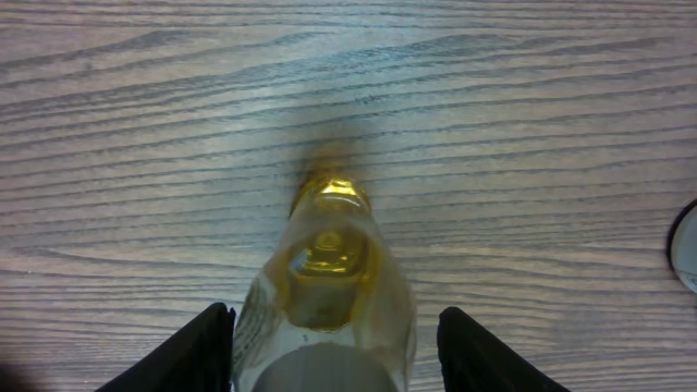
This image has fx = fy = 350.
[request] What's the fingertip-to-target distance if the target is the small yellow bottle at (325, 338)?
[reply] 1.1 in
